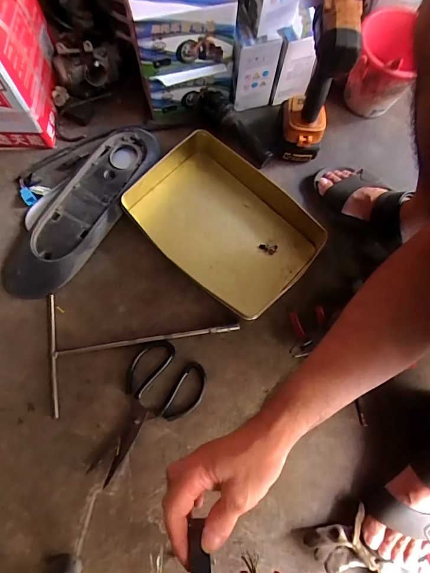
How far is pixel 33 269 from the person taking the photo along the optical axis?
1.855ft

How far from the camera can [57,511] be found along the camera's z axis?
502mm

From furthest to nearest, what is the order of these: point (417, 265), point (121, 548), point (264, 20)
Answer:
point (264, 20), point (121, 548), point (417, 265)

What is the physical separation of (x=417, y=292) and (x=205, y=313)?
332 millimetres

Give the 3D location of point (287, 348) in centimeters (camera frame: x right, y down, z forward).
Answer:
(11.9, 10.2, 57.0)

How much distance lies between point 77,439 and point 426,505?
50.1 cm

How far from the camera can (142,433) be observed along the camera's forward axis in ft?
1.75

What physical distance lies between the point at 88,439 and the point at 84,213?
0.36 m

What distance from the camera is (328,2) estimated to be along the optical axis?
1.574ft

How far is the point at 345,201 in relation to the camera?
0.63m

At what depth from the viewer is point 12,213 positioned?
0.63m

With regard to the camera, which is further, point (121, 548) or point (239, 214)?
point (239, 214)

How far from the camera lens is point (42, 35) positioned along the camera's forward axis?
0.61 meters

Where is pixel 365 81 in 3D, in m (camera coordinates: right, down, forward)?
(0.286, -0.388, 0.662)

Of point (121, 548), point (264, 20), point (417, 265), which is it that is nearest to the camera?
point (417, 265)

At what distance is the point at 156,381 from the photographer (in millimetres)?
554

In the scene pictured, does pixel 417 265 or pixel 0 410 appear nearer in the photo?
pixel 417 265

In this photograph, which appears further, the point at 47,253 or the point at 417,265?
the point at 47,253

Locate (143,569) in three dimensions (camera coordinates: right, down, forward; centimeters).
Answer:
(-10.0, 39.6, 48.9)

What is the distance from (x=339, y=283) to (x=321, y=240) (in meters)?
0.08

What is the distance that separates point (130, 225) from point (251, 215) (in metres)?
0.22

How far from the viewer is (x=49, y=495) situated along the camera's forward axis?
506mm

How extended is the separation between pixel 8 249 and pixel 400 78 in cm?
75.4
